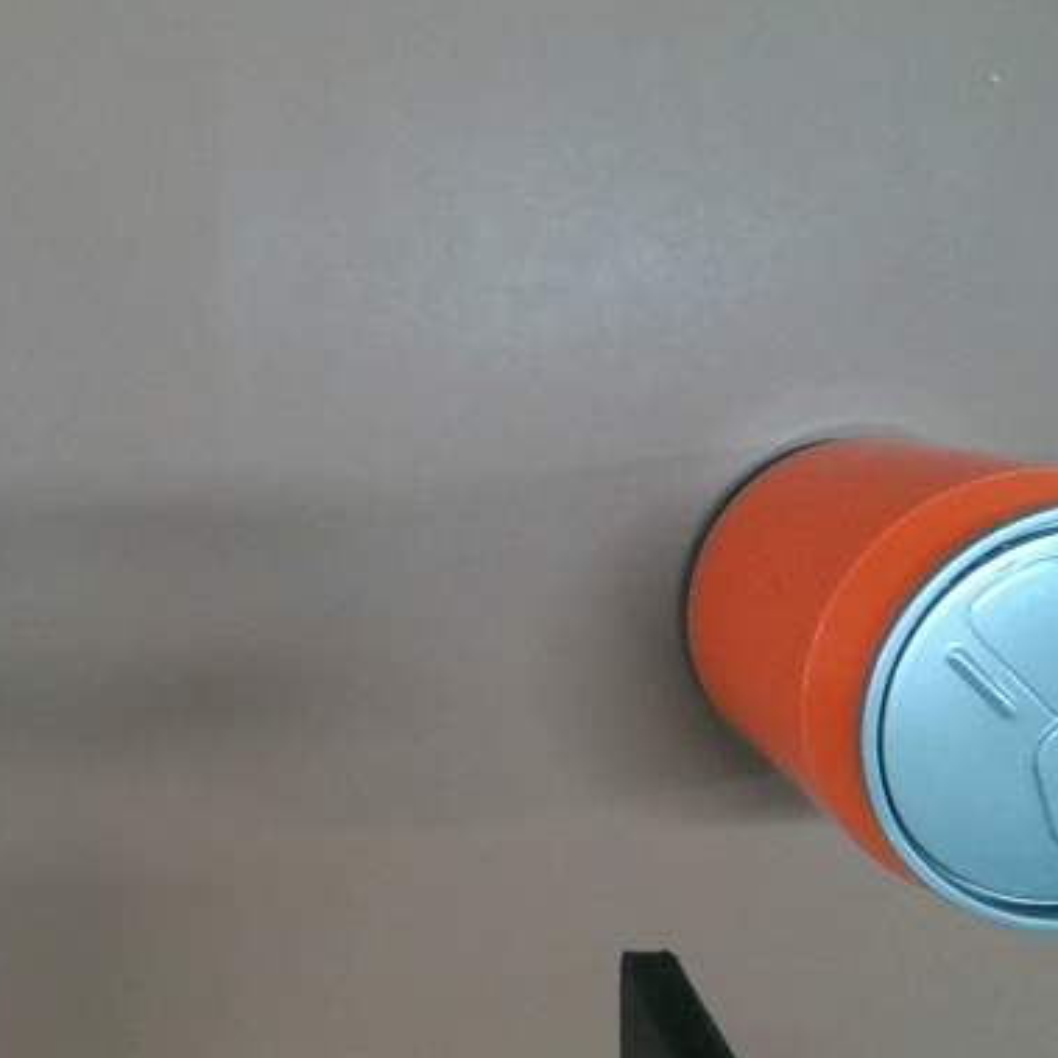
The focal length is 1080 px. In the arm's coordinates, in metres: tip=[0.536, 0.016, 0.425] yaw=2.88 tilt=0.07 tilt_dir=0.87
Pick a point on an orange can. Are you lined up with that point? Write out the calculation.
Orange can: at (992, 654)
Going straight down, the gripper lands at: (371, 542)
Error right in the image: about 0.230 m
Error up in the image: about -0.013 m
Image right, in the arm's axes = (cos(yaw), sin(yaw)) = (cos(2.88), sin(2.88)) = (-0.966, 0.259)
Image up, in the arm's axes = (-sin(yaw), cos(yaw)) = (-0.259, -0.966)
Move = error right * image right + error up * image up = 0.230 * (-0.966, 0.259) + (-0.013) * (-0.259, -0.966) = (-0.219, 0.072) m
Target = tip + move = (0.536, 0.016) + (-0.219, 0.072) = (0.317, 0.088) m
Length of the move = sqrt((-0.219)^2 + 0.072^2) = 0.231 m
Lined up (within 0.02 m)? 0.231 >= 0.02, so no
